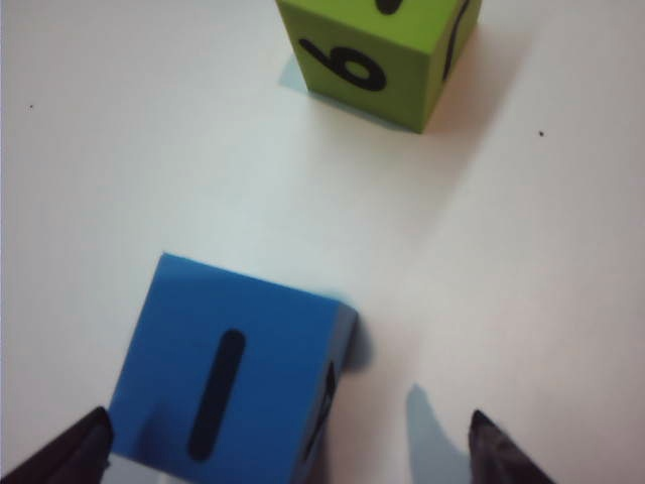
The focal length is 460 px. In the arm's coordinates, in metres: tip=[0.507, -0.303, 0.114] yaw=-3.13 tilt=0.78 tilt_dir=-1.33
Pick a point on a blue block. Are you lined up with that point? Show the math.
Blue block: pixel (223, 397)
Where the gripper would land if lowered vertically: (303, 419)
Gap right in the image ≈ -0.019 m
Gap up in the image ≈ 0.004 m
Image right, in the arm's axes = (cos(yaw), sin(yaw)) = (cos(-3.13), sin(-3.13)) = (-1.000, -0.012)
Image up, in the arm's axes = (-sin(yaw), cos(yaw)) = (0.012, -1.000)
Move = gap right × image right + gap up × image up = -0.019 × (-1.000, -0.012) + 0.004 × (0.012, -1.000) = (0.019, -0.004) m
New position = tip + move = (0.507, -0.303) + (0.019, -0.004) = (0.526, -0.307) m
Length of the move = √(0.019² + (-0.004)²) = 0.019 m
Lined up (within 0.02 m)? 0.019 < 0.02, so yes
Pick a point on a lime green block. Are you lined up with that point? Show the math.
Lime green block: pixel (381, 55)
Where the gripper would land if lowered vertically: (303, 419)
Gap right in the image ≈ 0.019 m
Gap up in the image ≈ 0.100 m
Image right, in the arm's axes = (cos(yaw), sin(yaw)) = (cos(-3.13), sin(-3.13)) = (-1.000, -0.012)
Image up, in the arm's axes = (-sin(yaw), cos(yaw)) = (0.012, -1.000)
Move = gap right × image right + gap up × image up = 0.019 × (-1.000, -0.012) + 0.100 × (0.012, -1.000) = (-0.018, -0.100) m
New position = tip + move = (0.507, -0.303) + (-0.018, -0.100) = (0.489, -0.403) m
Length of the move = √((-0.018)² + (-0.100)²) = 0.102 m
Lined up (within 0.02 m)? 0.102 ≥ 0.02, so no
